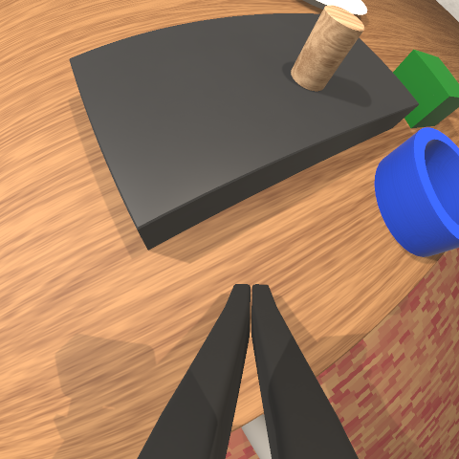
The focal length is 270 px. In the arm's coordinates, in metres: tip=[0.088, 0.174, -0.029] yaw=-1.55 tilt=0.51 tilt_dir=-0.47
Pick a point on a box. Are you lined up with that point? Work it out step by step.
Box: at (224, 114)
Spot straight below the gripper: (241, 301)
Error right in the picture ~ -0.021 m
Error up in the picture ~ 0.090 m
Picture right, in the arm's axes = (cos(yaw), sin(yaw)) = (cos(-1.55), sin(-1.55)) = (0.021, -1.000)
Picture up, in the arm's axes = (-sin(yaw), cos(yaw)) = (1.000, 0.021)
Move = error right * picture right + error up * picture up = -0.021 * (0.021, -1.000) + 0.090 * (1.000, 0.021) = (0.090, 0.023) m
New position = tip + move = (0.088, 0.174) + (0.090, 0.023) = (0.178, 0.197) m
Distance to move = sqrt(0.090**2 + 0.023**2) = 0.093 m
Lined up (within 0.02 m)? 0.093 >= 0.02, so no
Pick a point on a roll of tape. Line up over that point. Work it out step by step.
Roll of tape: at (418, 200)
Spot straight below the gripper: (241, 301)
Error right in the picture ~ 0.112 m
Error up in the picture ~ 0.061 m
Picture right, in the arm's axes = (cos(yaw), sin(yaw)) = (cos(-1.55), sin(-1.55)) = (0.021, -1.000)
Picture up, in the arm's axes = (-sin(yaw), cos(yaw)) = (1.000, 0.021)
Move = error right * picture right + error up * picture up = 0.112 * (0.021, -1.000) + 0.061 * (1.000, 0.021) = (0.063, -0.111) m
New position = tip + move = (0.088, 0.174) + (0.063, -0.111) = (0.151, 0.063) m
Distance to move = sqrt(0.063**2 + (-0.111)**2) = 0.128 m
Already lined up (within 0.02 m)? 0.128 >= 0.02, so no
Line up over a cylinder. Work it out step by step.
Cylinder: at (326, 47)
Spot straight below the gripper: (241, 301)
Error right in the picture ~ 0.028 m
Error up in the picture ~ 0.126 m
Picture right, in the arm's axes = (cos(yaw), sin(yaw)) = (cos(-1.55), sin(-1.55)) = (0.021, -1.000)
Picture up, in the arm's axes = (-sin(yaw), cos(yaw)) = (1.000, 0.021)
Move = error right * picture right + error up * picture up = 0.028 * (0.021, -1.000) + 0.126 * (1.000, 0.021) = (0.127, -0.025) m
New position = tip + move = (0.088, 0.174) + (0.127, -0.025) = (0.215, 0.149) m
Distance to move = sqrt(0.127**2 + (-0.025)**2) = 0.129 m
Already lined up (within 0.02 m)? 0.129 >= 0.02, so no
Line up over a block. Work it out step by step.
Block: at (429, 89)
Spot straight below the gripper: (241, 301)
Error right in the picture ~ 0.177 m
Error up in the picture ~ 0.189 m
Picture right, in the arm's axes = (cos(yaw), sin(yaw)) = (cos(-1.55), sin(-1.55)) = (0.021, -1.000)
Picture up, in the arm's axes = (-sin(yaw), cos(yaw)) = (1.000, 0.021)
Move = error right * picture right + error up * picture up = 0.177 * (0.021, -1.000) + 0.189 * (1.000, 0.021) = (0.193, -0.173) m
New position = tip + move = (0.088, 0.174) + (0.193, -0.173) = (0.281, 0.001) m
Distance to move = sqrt(0.193**2 + (-0.173)**2) = 0.259 m
Already lined up (within 0.02 m)? 0.259 >= 0.02, so no
